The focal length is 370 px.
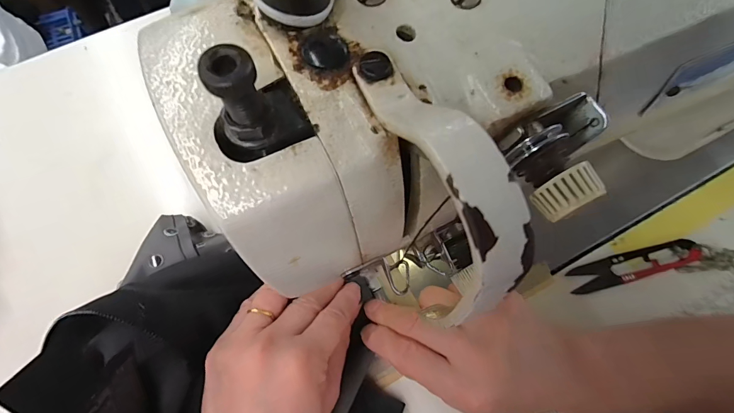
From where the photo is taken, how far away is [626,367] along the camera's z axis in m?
0.222

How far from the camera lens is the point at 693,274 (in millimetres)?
286

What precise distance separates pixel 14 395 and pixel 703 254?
456mm

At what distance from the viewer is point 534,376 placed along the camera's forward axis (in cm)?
20.7

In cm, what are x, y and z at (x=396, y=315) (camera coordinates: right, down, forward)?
(2.0, 7.3, 24.4)

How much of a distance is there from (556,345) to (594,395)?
3.6 cm

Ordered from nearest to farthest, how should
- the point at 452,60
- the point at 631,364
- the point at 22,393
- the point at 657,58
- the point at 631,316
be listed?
the point at 452,60 → the point at 657,58 → the point at 22,393 → the point at 631,364 → the point at 631,316

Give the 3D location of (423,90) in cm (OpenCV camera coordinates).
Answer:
(1.3, -2.6, 8.2)

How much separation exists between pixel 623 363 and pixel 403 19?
244 mm

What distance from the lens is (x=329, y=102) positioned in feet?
0.272

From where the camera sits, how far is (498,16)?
0.292 ft

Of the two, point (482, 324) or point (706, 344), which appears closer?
point (482, 324)

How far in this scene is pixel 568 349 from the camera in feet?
0.737

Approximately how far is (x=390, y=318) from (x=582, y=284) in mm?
160

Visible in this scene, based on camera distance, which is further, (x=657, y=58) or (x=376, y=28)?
(x=657, y=58)

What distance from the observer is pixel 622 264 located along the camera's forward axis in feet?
0.953

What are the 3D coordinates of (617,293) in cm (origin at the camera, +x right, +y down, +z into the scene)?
(19.6, 6.8, 28.5)

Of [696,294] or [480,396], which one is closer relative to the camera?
[480,396]

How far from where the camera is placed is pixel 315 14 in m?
0.086

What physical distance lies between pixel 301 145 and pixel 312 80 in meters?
0.015

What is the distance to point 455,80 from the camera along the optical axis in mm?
86

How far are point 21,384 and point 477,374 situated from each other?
23.5 cm

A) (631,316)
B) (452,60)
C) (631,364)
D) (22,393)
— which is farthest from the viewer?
(631,316)
